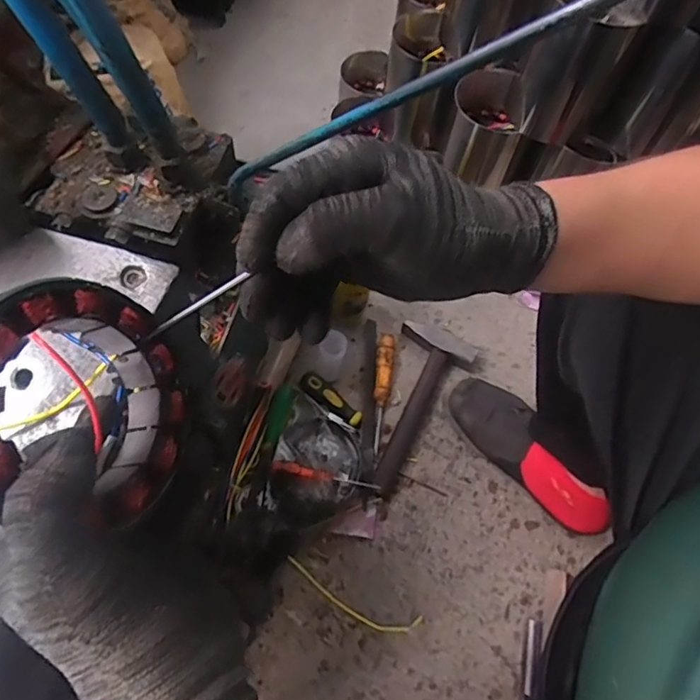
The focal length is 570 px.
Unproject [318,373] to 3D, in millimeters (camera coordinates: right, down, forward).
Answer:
(-48, 35, 877)

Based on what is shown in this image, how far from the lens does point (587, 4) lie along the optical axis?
288 mm

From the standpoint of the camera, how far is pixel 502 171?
76.7 cm

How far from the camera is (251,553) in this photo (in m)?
0.706

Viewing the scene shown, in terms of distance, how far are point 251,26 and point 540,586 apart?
4.012ft

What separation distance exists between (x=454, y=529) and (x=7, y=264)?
629mm

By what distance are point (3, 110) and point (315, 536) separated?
61.5 centimetres

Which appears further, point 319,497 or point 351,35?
point 351,35

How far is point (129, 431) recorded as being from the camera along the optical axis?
302 mm

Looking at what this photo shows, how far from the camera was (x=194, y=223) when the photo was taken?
1.893 feet

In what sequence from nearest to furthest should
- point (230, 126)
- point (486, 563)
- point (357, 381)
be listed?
1. point (486, 563)
2. point (357, 381)
3. point (230, 126)

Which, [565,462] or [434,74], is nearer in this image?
[434,74]

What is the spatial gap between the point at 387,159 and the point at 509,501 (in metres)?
0.665

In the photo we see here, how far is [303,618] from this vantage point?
729 millimetres

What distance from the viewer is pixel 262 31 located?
1217mm

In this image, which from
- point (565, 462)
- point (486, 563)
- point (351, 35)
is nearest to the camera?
point (565, 462)

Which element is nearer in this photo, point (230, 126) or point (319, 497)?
point (319, 497)

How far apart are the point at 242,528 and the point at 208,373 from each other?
0.708 feet

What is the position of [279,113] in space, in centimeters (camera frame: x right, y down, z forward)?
(-14.2, -47.9, 111.9)

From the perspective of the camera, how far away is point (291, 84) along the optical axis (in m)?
1.160

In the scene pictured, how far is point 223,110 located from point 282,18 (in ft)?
1.007

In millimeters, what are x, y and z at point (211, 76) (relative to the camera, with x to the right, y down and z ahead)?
(-293, -578, 1163)

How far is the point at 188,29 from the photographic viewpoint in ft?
3.820
